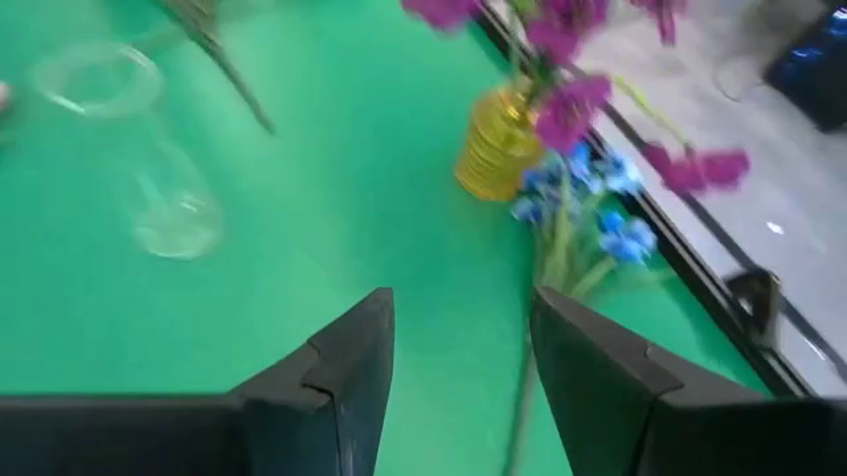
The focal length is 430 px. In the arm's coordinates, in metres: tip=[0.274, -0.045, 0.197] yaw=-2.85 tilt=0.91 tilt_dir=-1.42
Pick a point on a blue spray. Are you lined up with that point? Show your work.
Blue spray: at (565, 210)
Spot straight below the gripper: (383, 418)
Gap right in the picture ≈ 0.148 m
Gap up in the picture ≈ 0.166 m
Picture right, in the arm's axes = (cos(yaw), sin(yaw)) = (cos(-2.85), sin(-2.85)) = (-0.958, -0.287)
Picture up, in the arm's axes = (-sin(yaw), cos(yaw)) = (0.287, -0.958)
Move = gap right × picture right + gap up × picture up = 0.148 × (-0.958, -0.287) + 0.166 × (0.287, -0.958) = (-0.094, -0.202) m
New position = tip + move = (0.274, -0.045) + (-0.094, -0.202) = (0.180, -0.247) m
Distance to move = √((-0.094)² + (-0.202)²) = 0.223 m
Lined up (within 0.02 m)? 0.223 ≥ 0.02, so no
